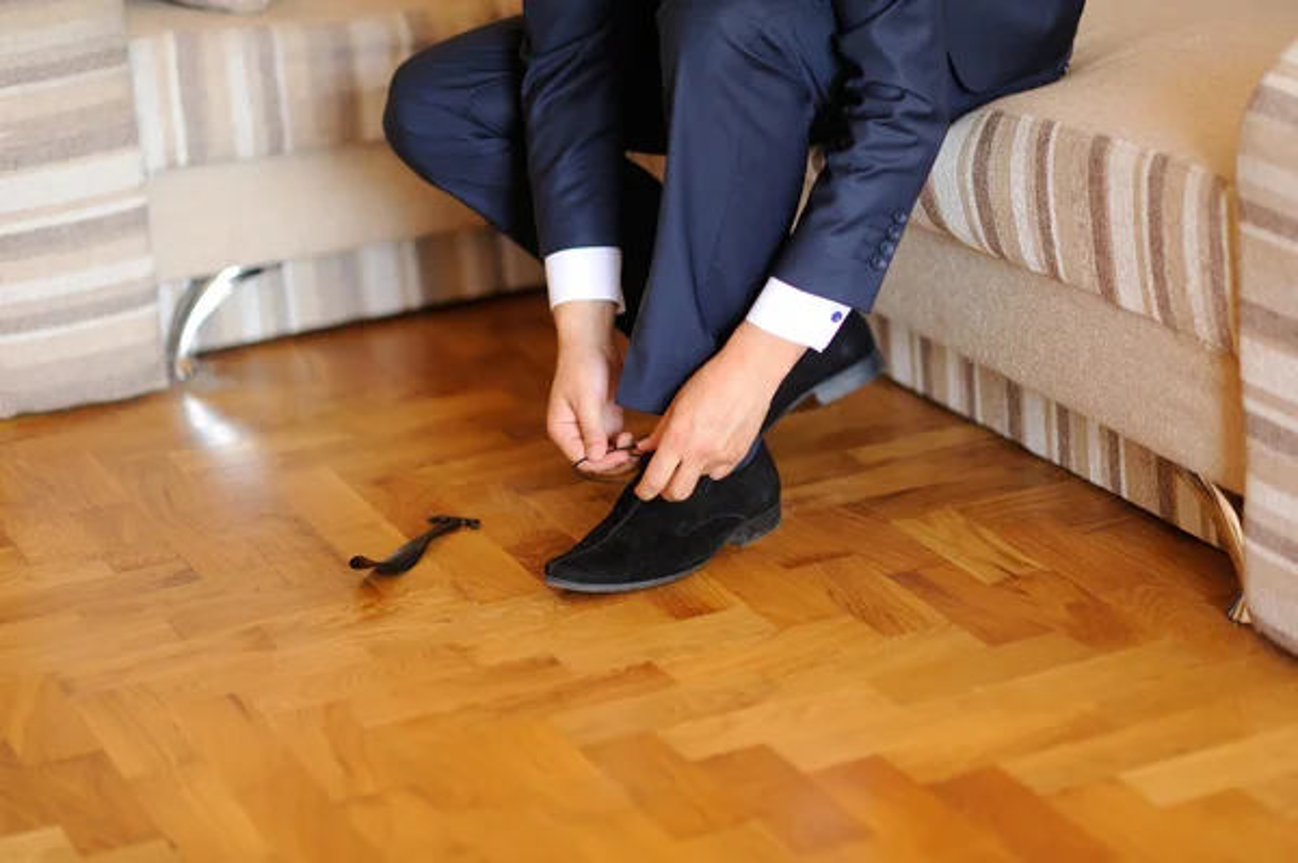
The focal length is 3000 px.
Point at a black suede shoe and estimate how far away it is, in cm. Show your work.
Location: (671, 533)
Opposite edges: (546, 582), (779, 489)
Span in pixels = sqrt((779 - 546)^2 + (582 - 489)^2) = 251 px
True span: about 28.7 cm
Distance = focal length * true span / span in pixels = 3000 * 28.7 / 251 = 343.0 cm
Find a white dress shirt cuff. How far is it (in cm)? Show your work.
Location: (797, 314)
Opposite edges: (753, 303), (840, 325)
Span in pixels = sqrt((840 - 753)^2 + (325 - 303)^2) = 90 px
True span: about 9.6 cm
Distance = focal length * true span / span in pixels = 3000 * 9.6 / 90 = 320.0 cm
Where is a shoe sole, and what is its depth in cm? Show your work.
Location: (656, 582)
Opposite edges: (552, 587), (782, 520)
Span in pixels = sqrt((782 - 552)^2 + (587 - 520)^2) = 240 px
True span: about 27.9 cm
Distance = focal length * true span / span in pixels = 3000 * 27.9 / 240 = 348.8 cm
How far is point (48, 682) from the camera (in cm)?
323.1
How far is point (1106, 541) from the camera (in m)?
3.496
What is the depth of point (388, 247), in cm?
440.5
